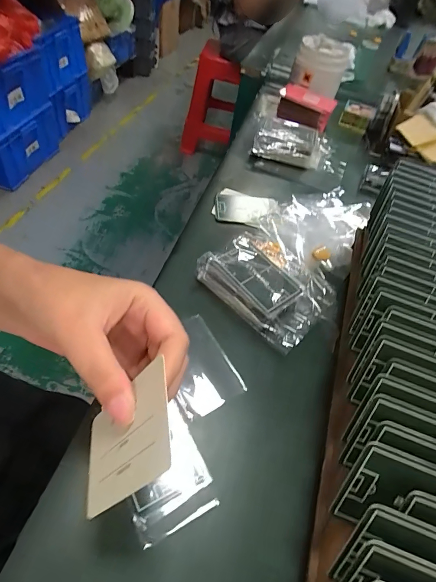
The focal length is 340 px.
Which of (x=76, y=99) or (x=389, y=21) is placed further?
(x=76, y=99)

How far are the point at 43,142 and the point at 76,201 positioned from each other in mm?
334

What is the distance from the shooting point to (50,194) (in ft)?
5.164

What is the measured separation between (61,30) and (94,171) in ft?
2.146

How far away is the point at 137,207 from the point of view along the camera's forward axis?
154.5 centimetres

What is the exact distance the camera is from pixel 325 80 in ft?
2.111

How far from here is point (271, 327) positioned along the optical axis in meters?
0.330

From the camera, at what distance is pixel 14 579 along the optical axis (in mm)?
207

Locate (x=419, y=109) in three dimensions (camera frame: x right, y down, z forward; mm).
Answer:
(349, -313, 595)

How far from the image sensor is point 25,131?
4.854 feet

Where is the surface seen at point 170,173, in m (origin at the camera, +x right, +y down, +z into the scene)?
(-0.249, -0.620, 1.815)

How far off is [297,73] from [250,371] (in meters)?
0.584

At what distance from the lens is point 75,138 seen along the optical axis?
71.02 inches

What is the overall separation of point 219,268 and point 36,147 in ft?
5.269

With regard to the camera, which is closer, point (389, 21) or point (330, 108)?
point (330, 108)

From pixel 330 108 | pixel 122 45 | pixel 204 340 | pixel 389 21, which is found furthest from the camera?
pixel 122 45

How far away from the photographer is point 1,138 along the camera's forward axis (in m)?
1.352

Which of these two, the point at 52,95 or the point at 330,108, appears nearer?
the point at 330,108

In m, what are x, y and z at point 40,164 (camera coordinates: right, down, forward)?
(-0.817, -0.585, 1.585)

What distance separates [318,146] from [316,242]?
0.211 meters

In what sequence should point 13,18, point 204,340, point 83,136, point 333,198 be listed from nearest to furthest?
point 204,340 < point 333,198 < point 13,18 < point 83,136

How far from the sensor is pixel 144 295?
0.697 ft

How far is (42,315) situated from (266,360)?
20.8 cm
